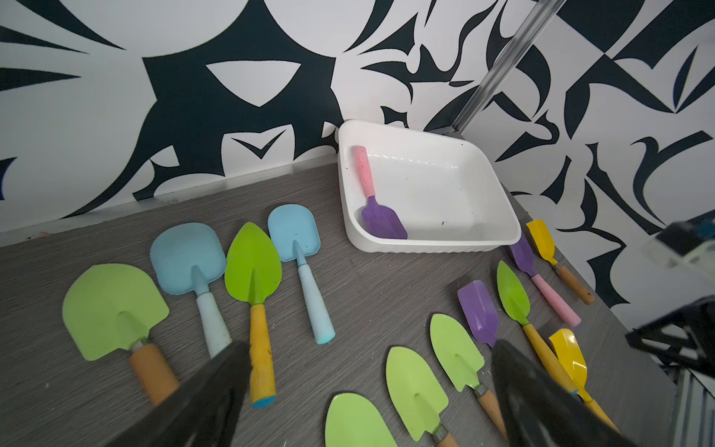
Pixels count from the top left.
[request] What forward distance along the gripper's axis separates the fingertips from the white storage box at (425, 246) in millimeters?
[reply] 269 mm
[request] Depth to the shovel, please. I need it in millimeters.
[reply] 436 mm
[request] quick check: the white storage box left or right of the tool tip
[reply] Right
[request] If you want to line up with the shovel, is it a left or a right move?
[reply] Right
